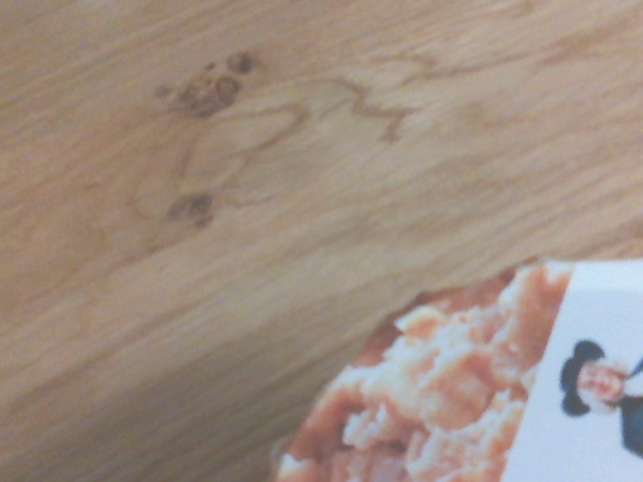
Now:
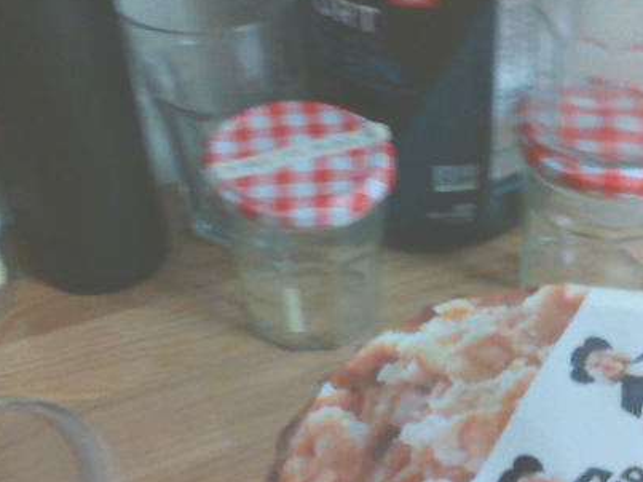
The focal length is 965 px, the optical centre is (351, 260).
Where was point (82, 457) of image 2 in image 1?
out of view
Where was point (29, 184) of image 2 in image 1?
out of view
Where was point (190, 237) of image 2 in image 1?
out of view
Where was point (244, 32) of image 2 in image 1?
out of view
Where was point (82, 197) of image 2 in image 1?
out of view
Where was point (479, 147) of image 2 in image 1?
out of view
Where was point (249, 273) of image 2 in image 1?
out of view
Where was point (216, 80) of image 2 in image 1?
out of view
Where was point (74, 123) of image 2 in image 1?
out of view
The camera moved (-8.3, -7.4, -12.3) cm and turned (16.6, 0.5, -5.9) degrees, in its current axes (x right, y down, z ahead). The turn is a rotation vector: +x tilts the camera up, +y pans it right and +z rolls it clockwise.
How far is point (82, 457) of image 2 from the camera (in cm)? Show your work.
In image 1: out of view, so can't triangulate
Depth by eye ≈ 42.1 cm
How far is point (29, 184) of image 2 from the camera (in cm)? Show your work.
In image 1: out of view, so can't triangulate
Depth by eye ≈ 44.8 cm
